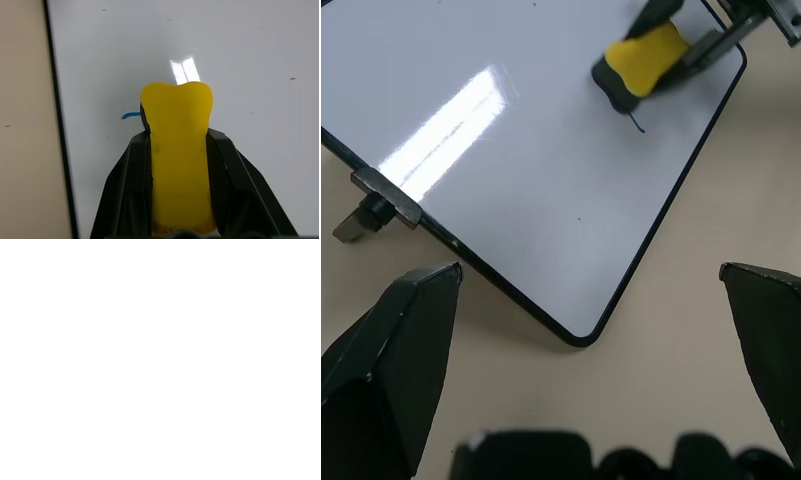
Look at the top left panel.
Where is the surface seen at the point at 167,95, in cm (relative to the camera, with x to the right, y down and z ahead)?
(0.5, -1.1, 9.3)

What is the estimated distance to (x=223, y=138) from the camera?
8.1 cm

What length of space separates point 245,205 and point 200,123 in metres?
0.04

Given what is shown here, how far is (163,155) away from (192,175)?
14mm

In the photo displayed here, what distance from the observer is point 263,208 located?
0.06 meters

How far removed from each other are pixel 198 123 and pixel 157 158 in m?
0.02

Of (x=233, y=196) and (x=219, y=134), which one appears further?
(x=219, y=134)

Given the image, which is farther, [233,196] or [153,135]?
[153,135]

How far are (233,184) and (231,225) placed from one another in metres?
0.02

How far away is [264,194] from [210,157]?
0.077 feet

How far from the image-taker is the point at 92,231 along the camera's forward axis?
5.6cm

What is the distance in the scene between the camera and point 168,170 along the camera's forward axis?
0.260ft

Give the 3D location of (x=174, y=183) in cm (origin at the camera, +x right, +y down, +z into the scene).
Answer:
(0.7, 2.5, 7.7)

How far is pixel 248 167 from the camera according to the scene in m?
0.07

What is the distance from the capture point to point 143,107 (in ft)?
0.32

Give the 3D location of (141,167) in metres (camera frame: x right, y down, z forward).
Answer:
(-0.005, 0.017, 0.067)

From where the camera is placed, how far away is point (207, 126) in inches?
3.49

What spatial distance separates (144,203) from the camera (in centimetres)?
6.1

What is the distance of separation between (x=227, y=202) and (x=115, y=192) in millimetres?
36

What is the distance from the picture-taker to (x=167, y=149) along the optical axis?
3.25 inches
